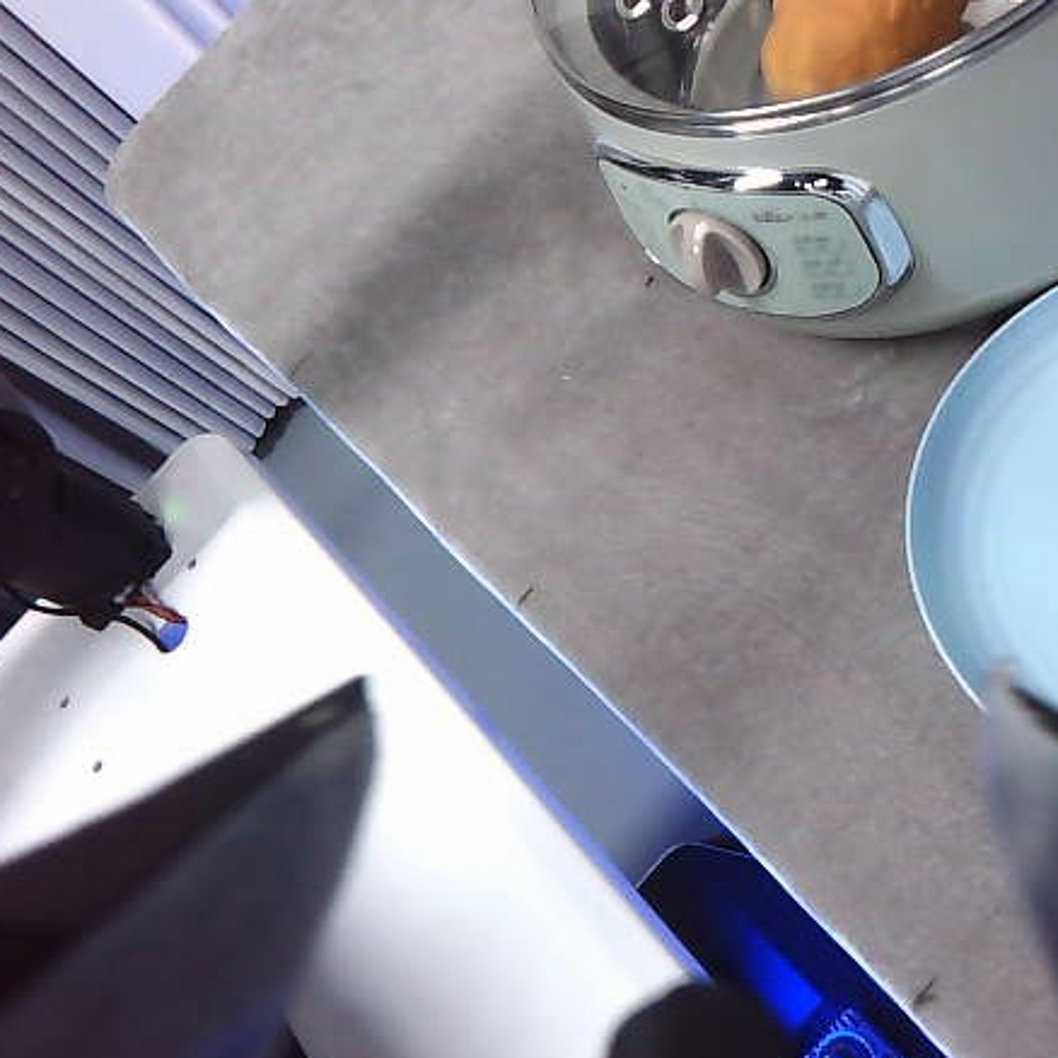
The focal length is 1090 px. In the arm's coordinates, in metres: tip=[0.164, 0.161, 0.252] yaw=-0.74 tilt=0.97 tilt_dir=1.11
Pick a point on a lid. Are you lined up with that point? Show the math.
Lid: pixel (648, 1)
Spot straight below the gripper: (972, 972)
Gap right in the picture ≈ -0.066 m
Gap up in the picture ≈ 0.345 m
Picture right, in the arm's axes = (cos(yaw), sin(yaw)) = (cos(-0.74), sin(-0.74)) = (0.738, -0.674)
Picture up, in the arm's axes = (-sin(yaw), cos(yaw)) = (0.674, 0.738)
Move = gap right × picture right + gap up × picture up = -0.066 × (0.738, -0.674) + 0.345 × (0.674, 0.738) = (0.184, 0.299) m
Goal = tip + move = (0.164, 0.161) + (0.184, 0.299) = (0.348, 0.460) m
Length of the move = √(0.184² + 0.299²) = 0.351 m
Lined up (within 0.02 m)? 0.351 ≥ 0.02, so no
